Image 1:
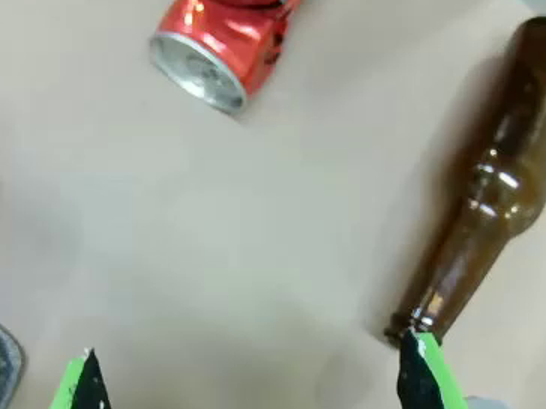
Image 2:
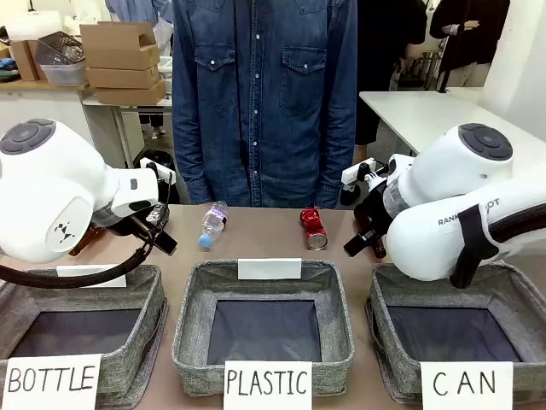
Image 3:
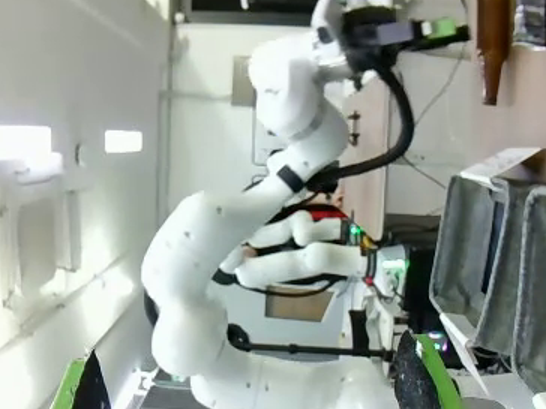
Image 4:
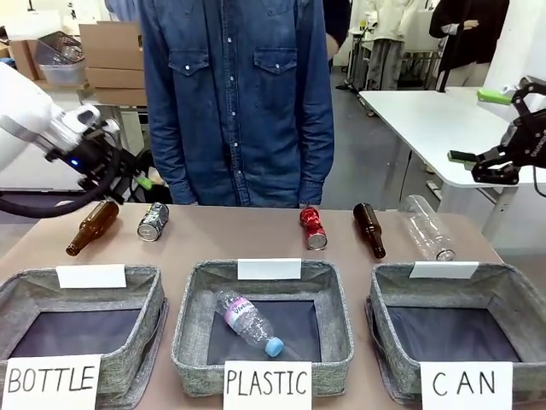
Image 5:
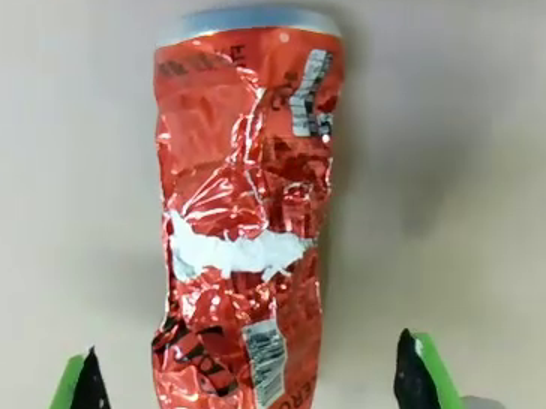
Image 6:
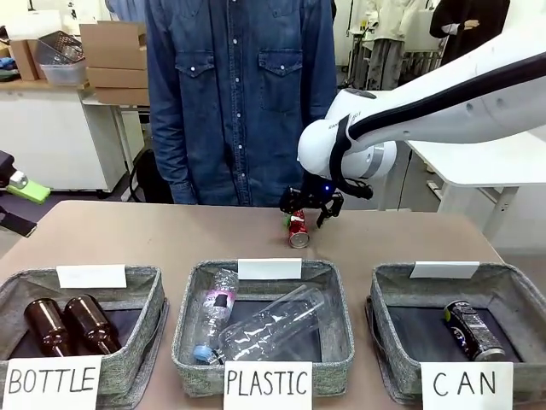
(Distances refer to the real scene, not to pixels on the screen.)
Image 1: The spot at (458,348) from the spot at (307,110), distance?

13.6 centimetres

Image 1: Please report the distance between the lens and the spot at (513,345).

25.2 centimetres

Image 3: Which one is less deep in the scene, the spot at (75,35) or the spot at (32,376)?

the spot at (32,376)

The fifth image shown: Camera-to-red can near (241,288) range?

14.4 centimetres

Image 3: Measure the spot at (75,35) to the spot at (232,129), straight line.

230.0 centimetres

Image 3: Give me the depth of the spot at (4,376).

240.5 centimetres

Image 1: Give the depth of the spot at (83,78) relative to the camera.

23.8 centimetres

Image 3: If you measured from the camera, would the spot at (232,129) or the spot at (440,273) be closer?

the spot at (440,273)

